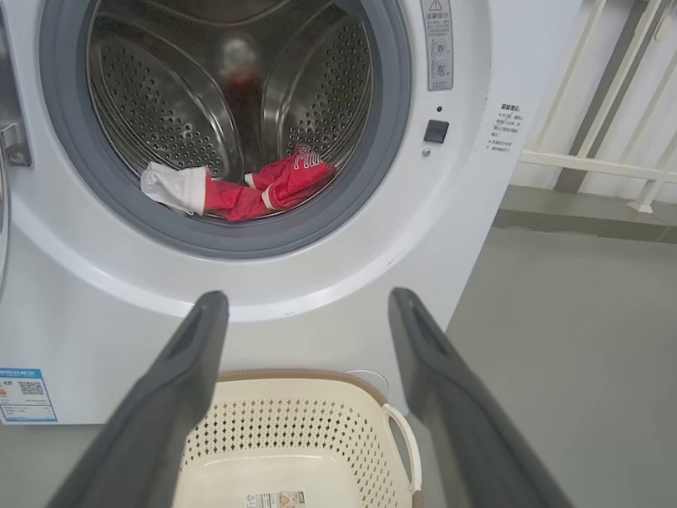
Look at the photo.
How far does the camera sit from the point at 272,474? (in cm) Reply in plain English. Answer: I'd say 53.2 centimeters.
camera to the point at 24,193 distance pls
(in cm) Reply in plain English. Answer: The point at 24,193 sits about 34.8 centimeters away.
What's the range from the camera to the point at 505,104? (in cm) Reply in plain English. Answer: Roughly 38.1 centimeters from the viewpoint.
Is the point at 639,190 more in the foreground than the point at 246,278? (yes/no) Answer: No
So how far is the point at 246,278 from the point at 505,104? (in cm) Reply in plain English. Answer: 31.5 centimeters or so.
